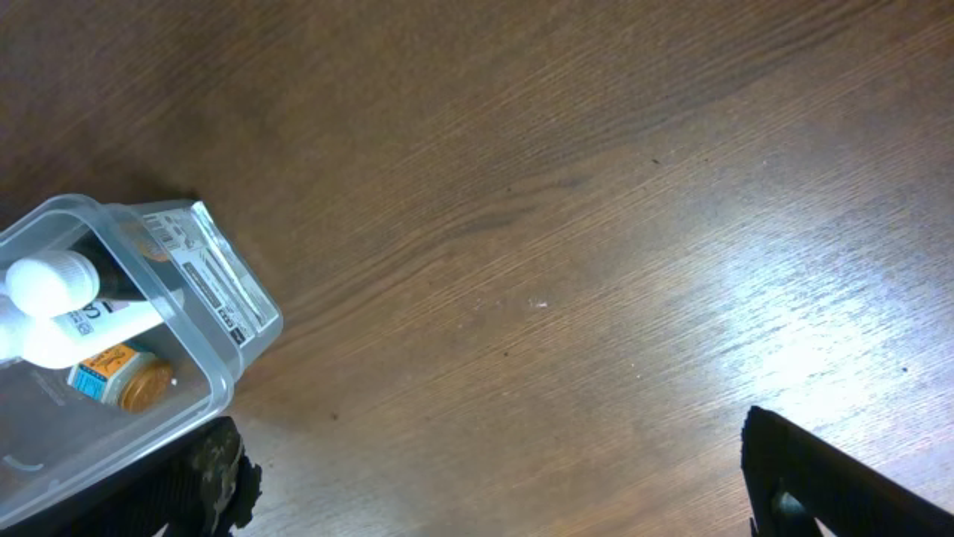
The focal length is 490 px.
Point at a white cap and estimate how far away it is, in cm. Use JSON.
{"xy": [51, 278], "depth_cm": 22.3}
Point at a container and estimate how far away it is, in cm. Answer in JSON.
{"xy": [70, 439], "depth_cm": 39.0}
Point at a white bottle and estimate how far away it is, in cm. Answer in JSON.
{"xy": [54, 342], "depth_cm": 24.9}
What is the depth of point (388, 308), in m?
0.339
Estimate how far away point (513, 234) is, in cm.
31.9
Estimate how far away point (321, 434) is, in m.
0.372
